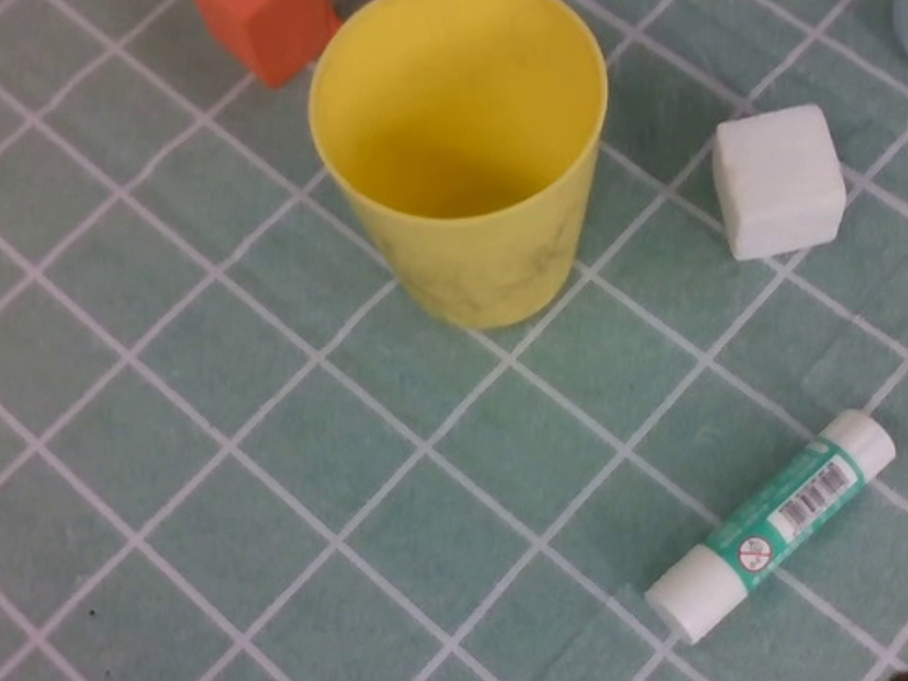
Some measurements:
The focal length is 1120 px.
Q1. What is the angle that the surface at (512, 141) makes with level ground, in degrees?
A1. 82

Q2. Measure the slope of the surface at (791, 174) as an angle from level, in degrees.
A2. 3

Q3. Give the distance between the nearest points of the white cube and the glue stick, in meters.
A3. 0.061

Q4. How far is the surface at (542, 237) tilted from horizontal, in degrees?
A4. 83

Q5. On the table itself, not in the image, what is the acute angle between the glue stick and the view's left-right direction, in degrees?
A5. 41

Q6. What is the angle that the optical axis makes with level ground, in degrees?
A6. 64

